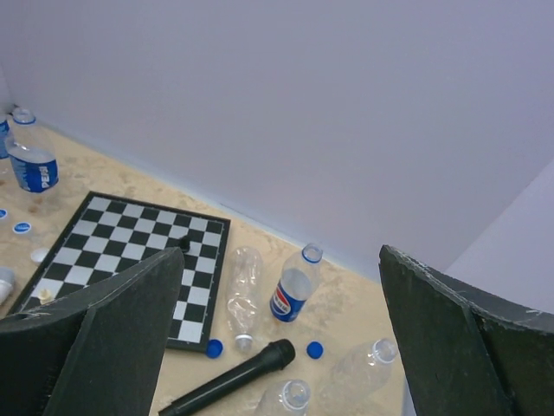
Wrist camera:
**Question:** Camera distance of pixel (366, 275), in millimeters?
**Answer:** Looks like 821 millimeters.

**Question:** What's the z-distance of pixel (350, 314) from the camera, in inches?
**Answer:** Approximately 28.6 inches.

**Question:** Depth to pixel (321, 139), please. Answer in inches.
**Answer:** About 26.7 inches.

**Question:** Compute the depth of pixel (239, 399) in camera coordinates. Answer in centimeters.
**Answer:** I'd say 54.9 centimeters.

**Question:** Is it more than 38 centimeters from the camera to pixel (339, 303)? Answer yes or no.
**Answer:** Yes

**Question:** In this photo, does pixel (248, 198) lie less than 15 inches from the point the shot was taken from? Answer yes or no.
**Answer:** No

